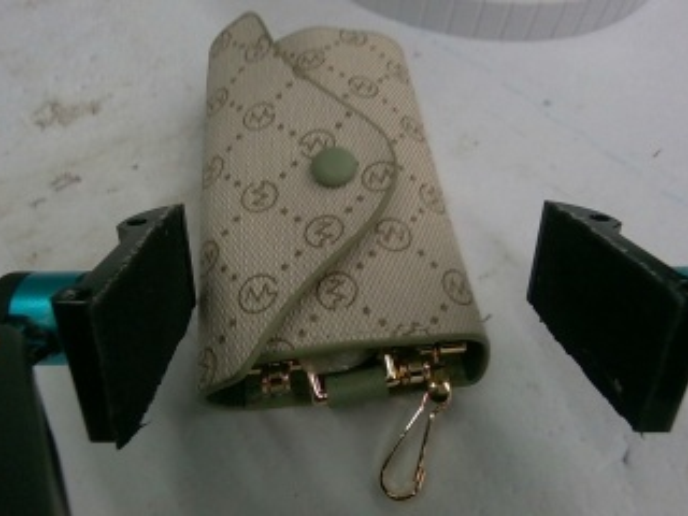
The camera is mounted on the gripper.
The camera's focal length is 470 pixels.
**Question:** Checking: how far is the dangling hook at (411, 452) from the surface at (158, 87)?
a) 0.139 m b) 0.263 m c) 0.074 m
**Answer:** a

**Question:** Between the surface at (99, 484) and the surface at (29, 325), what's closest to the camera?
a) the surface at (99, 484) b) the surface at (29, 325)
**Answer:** b

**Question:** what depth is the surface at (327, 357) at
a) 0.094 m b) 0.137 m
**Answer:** a

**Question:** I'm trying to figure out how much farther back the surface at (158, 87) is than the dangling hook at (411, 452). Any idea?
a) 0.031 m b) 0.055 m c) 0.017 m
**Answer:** b

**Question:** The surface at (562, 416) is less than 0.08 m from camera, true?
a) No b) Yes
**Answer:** a

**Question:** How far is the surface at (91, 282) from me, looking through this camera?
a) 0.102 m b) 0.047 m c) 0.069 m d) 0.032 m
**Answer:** c

